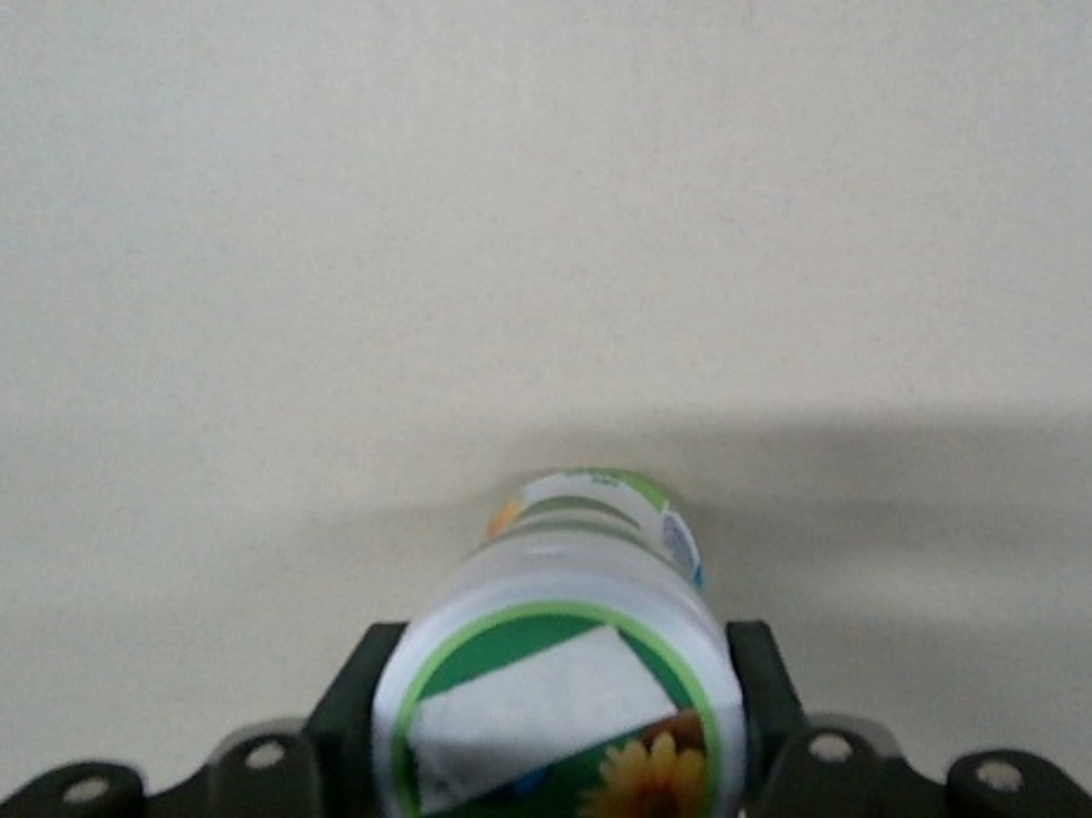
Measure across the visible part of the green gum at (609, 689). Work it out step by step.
Real span ≈ 4.9 cm
Endpoints: (379, 689), (738, 689)
Span in the image = 738 - 379 = 359 px
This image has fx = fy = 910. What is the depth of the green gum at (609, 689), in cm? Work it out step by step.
Distance from the camera = focal length × real span / span in the image = 910 × 4.9 / 359 = 12.4 cm
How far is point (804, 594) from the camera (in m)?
0.216
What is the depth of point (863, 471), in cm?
21.3
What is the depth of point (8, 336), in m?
0.216
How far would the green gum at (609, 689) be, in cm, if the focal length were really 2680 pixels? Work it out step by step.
Distance from the camera = focal length × real span / span in the image = 2680 × 4.9 / 359 = 36.6 cm
